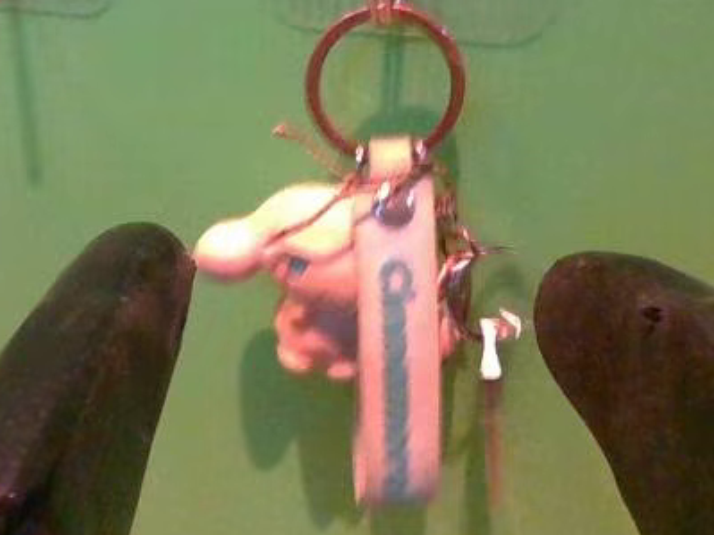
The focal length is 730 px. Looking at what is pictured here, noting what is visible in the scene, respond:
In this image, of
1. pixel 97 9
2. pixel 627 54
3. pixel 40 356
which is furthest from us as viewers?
pixel 97 9

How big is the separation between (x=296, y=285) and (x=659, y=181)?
68 millimetres

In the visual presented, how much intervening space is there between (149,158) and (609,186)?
0.322 ft

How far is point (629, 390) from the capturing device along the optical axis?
86 millimetres

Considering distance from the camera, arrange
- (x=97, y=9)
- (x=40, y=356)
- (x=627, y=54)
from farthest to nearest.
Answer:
(x=97, y=9) → (x=627, y=54) → (x=40, y=356)

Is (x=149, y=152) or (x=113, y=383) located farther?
(x=149, y=152)

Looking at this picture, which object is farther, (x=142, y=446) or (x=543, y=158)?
(x=543, y=158)

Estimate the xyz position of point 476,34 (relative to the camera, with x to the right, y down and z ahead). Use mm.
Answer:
(21, -41, 127)

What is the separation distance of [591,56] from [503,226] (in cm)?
3.6

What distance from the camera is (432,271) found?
12.0 centimetres

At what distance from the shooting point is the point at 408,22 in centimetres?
13.0

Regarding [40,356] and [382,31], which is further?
[382,31]

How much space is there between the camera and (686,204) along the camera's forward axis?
0.431 feet

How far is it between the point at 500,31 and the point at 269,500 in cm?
13.7

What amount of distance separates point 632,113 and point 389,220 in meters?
0.05

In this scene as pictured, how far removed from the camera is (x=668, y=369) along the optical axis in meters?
0.08

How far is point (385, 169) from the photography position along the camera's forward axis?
0.402ft

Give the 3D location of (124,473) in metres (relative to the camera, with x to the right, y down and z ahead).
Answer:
(-0.023, 0.020, 0.070)

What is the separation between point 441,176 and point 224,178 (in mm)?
49

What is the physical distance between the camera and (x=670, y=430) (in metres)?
0.08

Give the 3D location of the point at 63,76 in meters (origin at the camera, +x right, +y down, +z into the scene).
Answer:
(-0.067, -0.044, 0.158)

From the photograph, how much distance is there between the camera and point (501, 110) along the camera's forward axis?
5.21 inches

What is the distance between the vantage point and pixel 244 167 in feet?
0.51
